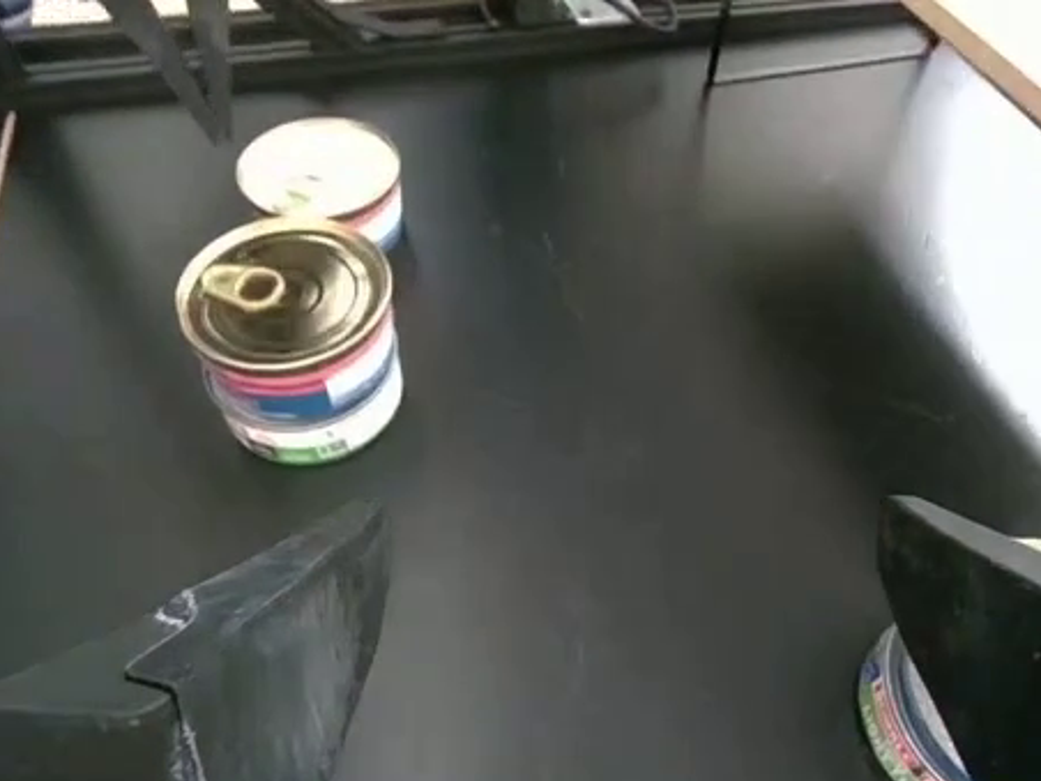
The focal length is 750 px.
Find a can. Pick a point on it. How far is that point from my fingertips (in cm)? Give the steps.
Where the fingertips would meet: pixel (656, 538), depth ≈ 10.9 cm
Can: pixel (321, 164), depth ≈ 41.1 cm
Forward = object depth − fingertip depth = 41.1 − 10.9 = 30.2 cm
Right of the fingertips ≈ -15.5 cm
Down from the fingertips ≈ -15.3 cm
Total distance = √(forward² + right² + down²) = √(30.2² + (-15.5)² + (-15.3)²) = 37.2 cm
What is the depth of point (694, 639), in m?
0.310
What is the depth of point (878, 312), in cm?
43.3
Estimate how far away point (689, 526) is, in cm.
34.1
